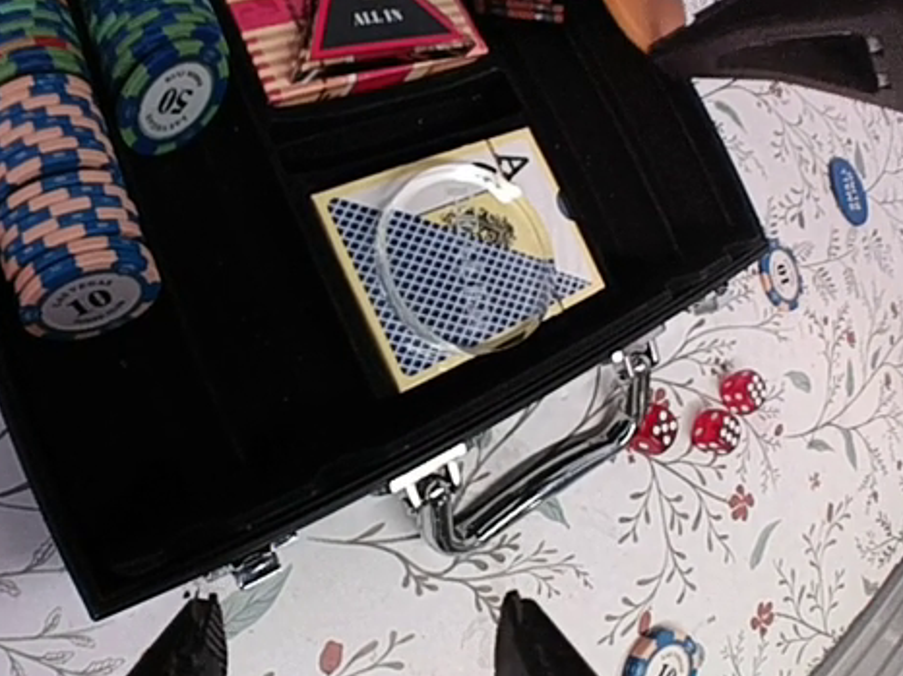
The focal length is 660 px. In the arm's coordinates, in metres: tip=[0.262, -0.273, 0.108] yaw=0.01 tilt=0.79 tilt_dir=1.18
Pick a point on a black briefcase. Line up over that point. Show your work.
Black briefcase: at (196, 432)
Where the gripper would land: (262, 567)
Offset right in the image ≈ -0.016 m
Offset up in the image ≈ 0.035 m
Image right, in the arm's axes = (cos(yaw), sin(yaw)) = (cos(0.01), sin(0.01)) = (1.000, 0.010)
Image up, in the arm's axes = (-sin(yaw), cos(yaw)) = (-0.010, 1.000)
Move = offset right × image right + offset up × image up = -0.016 × (1.000, 0.010) + 0.035 × (-0.010, 1.000) = (-0.016, 0.035) m
Goal = tip + move = (0.262, -0.273) + (-0.016, 0.035) = (0.246, -0.238) m
Length of the move = √((-0.016)² + 0.035²) = 0.038 m
Already lined up (within 0.02 m)? 0.038 ≥ 0.02, so no
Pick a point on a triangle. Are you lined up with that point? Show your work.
Triangle: at (369, 16)
Where the gripper would land: (262, 567)
Offset right in the image ≈ 0.028 m
Offset up in the image ≈ 0.169 m
Image right, in the arm's axes = (cos(yaw), sin(yaw)) = (cos(0.01), sin(0.01)) = (1.000, 0.010)
Image up, in the arm's axes = (-sin(yaw), cos(yaw)) = (-0.010, 1.000)
Move = offset right × image right + offset up × image up = 0.028 × (1.000, 0.010) + 0.169 × (-0.010, 1.000) = (0.026, 0.169) m
Goal = tip + move = (0.262, -0.273) + (0.026, 0.169) = (0.288, -0.104) m
Length of the move = √(0.026² + 0.169²) = 0.171 m
Lined up (within 0.02 m)? 0.171 ≥ 0.02, so no
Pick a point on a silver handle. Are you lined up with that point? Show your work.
Silver handle: at (562, 461)
Where the gripper would land: (262, 567)
Offset right in the image ≈ 0.113 m
Offset up in the image ≈ 0.027 m
Image right, in the arm's axes = (cos(yaw), sin(yaw)) = (cos(0.01), sin(0.01)) = (1.000, 0.010)
Image up, in the arm's axes = (-sin(yaw), cos(yaw)) = (-0.010, 1.000)
Move = offset right × image right + offset up × image up = 0.113 × (1.000, 0.010) + 0.027 × (-0.010, 1.000) = (0.113, 0.028) m
Goal = tip + move = (0.262, -0.273) + (0.113, 0.028) = (0.375, -0.245) m
Length of the move = √(0.113² + 0.028²) = 0.116 m
Lined up (within 0.02 m)? 0.116 ≥ 0.02, so no
